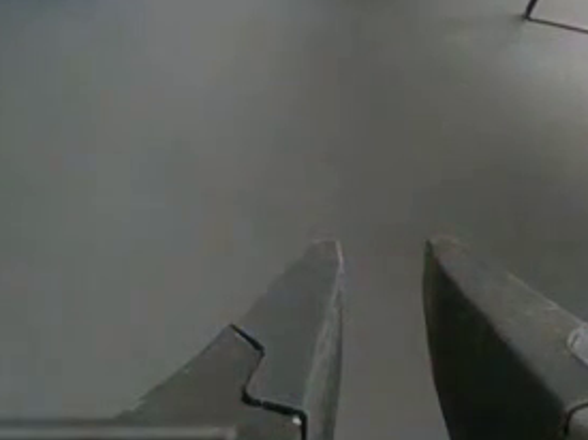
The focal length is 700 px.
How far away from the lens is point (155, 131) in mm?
398

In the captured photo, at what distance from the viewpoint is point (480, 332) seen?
0.082 metres

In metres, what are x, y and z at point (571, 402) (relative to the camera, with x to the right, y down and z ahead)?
(0.025, 0.016, 0.062)

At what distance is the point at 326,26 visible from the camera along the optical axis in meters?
0.499

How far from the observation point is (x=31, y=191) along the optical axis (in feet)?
1.166

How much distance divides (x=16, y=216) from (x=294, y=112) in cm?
17.2

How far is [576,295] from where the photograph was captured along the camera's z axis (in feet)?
1.236

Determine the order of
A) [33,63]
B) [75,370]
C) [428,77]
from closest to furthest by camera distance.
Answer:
1. [75,370]
2. [33,63]
3. [428,77]

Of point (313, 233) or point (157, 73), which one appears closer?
point (313, 233)

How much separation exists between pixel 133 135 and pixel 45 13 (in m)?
0.123

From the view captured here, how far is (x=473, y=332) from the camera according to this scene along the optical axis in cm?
8.4

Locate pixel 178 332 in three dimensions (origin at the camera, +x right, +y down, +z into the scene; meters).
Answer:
(-0.051, 0.049, 0.320)

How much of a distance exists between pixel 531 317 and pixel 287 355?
2.9 cm

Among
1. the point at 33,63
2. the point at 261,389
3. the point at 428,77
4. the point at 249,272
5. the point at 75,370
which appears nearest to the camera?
the point at 261,389

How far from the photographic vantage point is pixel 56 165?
1.210ft

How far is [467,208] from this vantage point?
40.5 cm

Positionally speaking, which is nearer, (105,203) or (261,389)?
(261,389)

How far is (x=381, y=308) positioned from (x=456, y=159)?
13.0cm

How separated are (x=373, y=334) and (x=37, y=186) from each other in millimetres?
182

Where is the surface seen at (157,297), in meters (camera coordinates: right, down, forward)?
(-0.062, 0.035, 0.329)

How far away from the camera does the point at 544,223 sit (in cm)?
40.8

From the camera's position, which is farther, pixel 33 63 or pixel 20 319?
pixel 33 63

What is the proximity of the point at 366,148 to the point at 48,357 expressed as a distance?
0.214 meters
